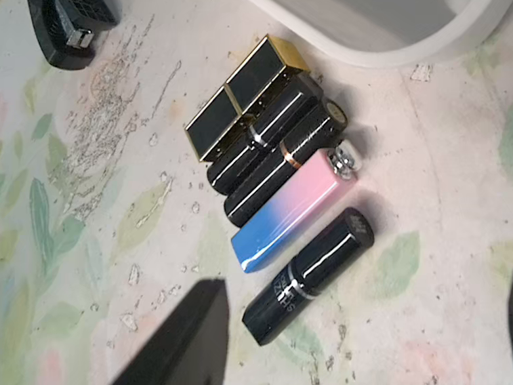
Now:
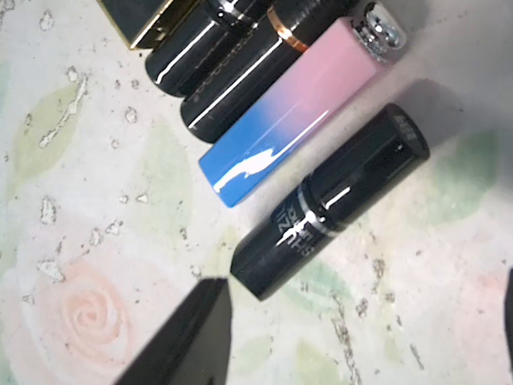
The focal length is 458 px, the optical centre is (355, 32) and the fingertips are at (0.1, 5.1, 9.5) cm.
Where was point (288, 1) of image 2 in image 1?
[291, 137]
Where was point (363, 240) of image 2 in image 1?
[333, 308]
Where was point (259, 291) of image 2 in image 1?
[260, 338]
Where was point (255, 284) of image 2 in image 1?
[257, 332]
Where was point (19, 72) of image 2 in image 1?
[132, 174]
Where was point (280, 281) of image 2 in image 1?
[274, 332]
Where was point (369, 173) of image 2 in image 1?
[333, 254]
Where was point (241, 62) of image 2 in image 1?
[262, 174]
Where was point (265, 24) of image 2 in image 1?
[278, 150]
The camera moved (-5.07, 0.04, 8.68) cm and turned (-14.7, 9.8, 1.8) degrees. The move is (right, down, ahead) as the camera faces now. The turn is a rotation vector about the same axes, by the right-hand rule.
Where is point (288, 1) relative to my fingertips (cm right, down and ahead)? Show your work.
Same point in image 1: (291, 137)
Lens distortion: small
Corrected for the turn = (291, 137) rotated by (14.7, -9.8, -1.8) degrees = (212, 22)
Disparity in x = 212 - 288 = -76 px
Pixels from centre = 212 - 355 = -143 px
Depth = (focal length × move right - pixels from centre × move ahead) / disparity = (458 × (-5.07) - (-143) × 8.68) / (-76) = (-2322.06 - (-1241.24)) / (-76) = -1080.82 / (-76) = 14.2 cm
Right of the camera = (x - centre x) × depth / focal length = (288 - 355) × 14.2 / 458 = -2.1 cm
Down from the camera = (y - centre y) × depth / focal length = (1 - 32) × 14.2 / 458 = -1.0 cm
From the fingertips = (right, down, depth) - fingertips = (-2.1, -1.0, 14.2) - (0.1, 5.1, 9.5) = (-2.2, -6.1, 4.7) cm
Is that point where the fingertips would close? no
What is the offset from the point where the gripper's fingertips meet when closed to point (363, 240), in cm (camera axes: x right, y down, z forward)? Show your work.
Same point in image 1: (333, 308)
Lens distortion: small
Corrected for the turn = (333, 308) rotated by (14.7, -9.8, -1.8) degrees = (266, 172)
Disparity in x = 266 - 363 = -97 px
Pixels from centre = 266 - 355 = -89 px
Depth = (focal length × move right - pixels from centre × move ahead) / disparity = (458 × (-5.07) - (-89) × 8.68) / (-97) = (-2322.06 - (-772.52)) / (-97) = -1549.54 / (-97) = 16.0 cm
Right of the camera ≈ 0.2 cm
Down from the camera ≈ 6.8 cm
From the fingertips = (right, down, depth) - fingertips = (0.2, 6.8, 16.0) - (0.1, 5.1, 9.5) = (0.1, 1.7, 6.5) cm
Is that point where the fingertips would close? no
